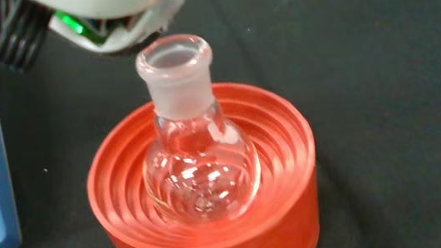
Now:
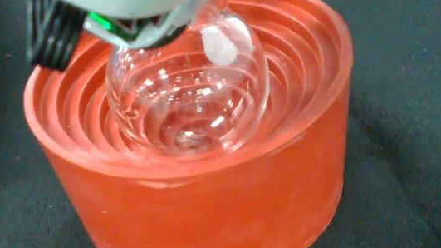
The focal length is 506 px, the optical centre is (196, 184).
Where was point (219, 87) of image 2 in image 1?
[223, 175]
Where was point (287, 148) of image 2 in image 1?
[271, 229]
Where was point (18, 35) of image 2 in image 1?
[58, 100]
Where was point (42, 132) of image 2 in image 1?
[104, 219]
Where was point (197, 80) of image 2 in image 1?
[207, 170]
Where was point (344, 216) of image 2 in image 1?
out of view
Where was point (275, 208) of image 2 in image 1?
out of view
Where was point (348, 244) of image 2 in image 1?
out of view
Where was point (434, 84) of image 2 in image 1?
[390, 144]
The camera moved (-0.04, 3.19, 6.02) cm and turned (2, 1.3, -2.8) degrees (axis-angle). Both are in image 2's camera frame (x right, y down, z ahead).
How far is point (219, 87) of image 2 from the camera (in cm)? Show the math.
Match in image 1: (223, 175)
Lens distortion: small
With the camera's turn undone = (223, 175) rotated by (-2, -1.3, 2.8) degrees = (211, 194)
Parallax in y = 194 - 87 = 107 px
Pixels from centre = 194 - 184 = 10 px
Depth = (focal length * move down - pixels from centre * move ahead) / parallax = (506 * 3.19 - 10 * 6.02) / 107 = (1614.14 - 60.2) / 107 = 1553.94 / 107 = 14.5 cm
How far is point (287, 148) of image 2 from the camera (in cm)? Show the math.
Match in image 1: (271, 229)
Lens distortion: small
With the camera's turn undone = (271, 229) rotated by (-2, -1.3, 2.8) degrees = (257, 250)
Parallax in y = 250 - 148 = 102 px
Pixels from centre = 250 - 184 = 66 px
Depth = (focal length * move down - pixels from centre * move ahead) / parallax = (506 * 3.19 - 66 * 6.02) / 102 = (1614.14 - 397.32) / 102 = 1216.82 / 102 = 11.9 cm
